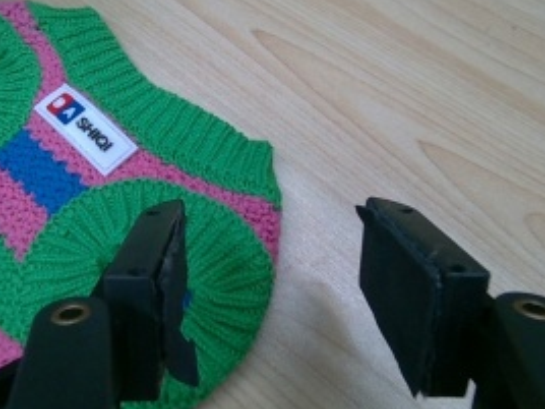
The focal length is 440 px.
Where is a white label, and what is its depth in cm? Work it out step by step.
Position in the image: (74, 117)
Endpoints: (72, 142), (102, 112)
Apparent size = √((102 - 72)² + (142 - 112)²) = 42 px
Real size ≈ 1.4 cm
Depth = focal length × real size / apparent size = 440 × 1.4 / 42 = 14.7 cm
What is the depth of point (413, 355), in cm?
7.6
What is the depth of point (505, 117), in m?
0.154
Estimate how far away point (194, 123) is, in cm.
14.9
